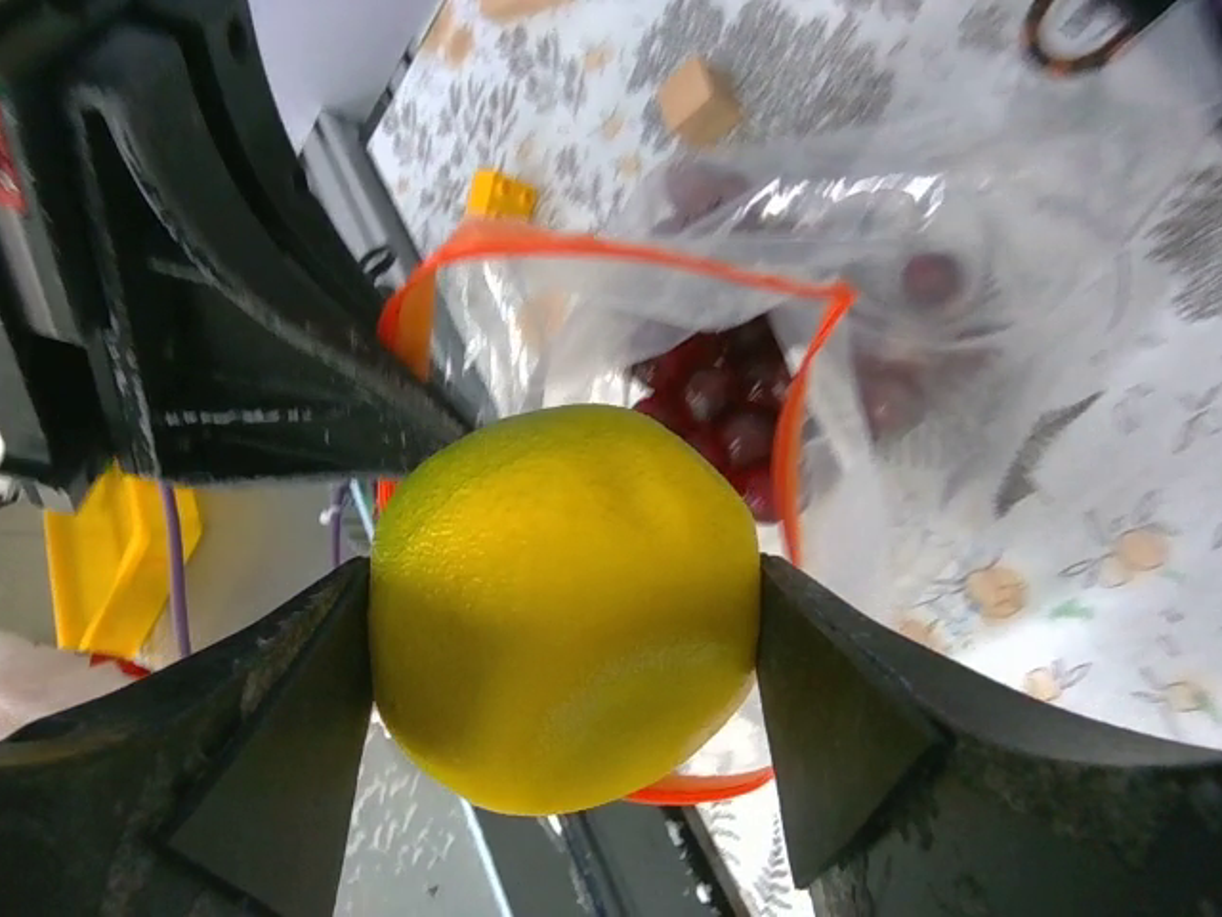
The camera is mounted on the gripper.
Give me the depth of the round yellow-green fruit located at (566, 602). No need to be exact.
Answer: About 119 millimetres.
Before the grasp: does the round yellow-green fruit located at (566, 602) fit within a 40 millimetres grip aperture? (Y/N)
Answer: N.
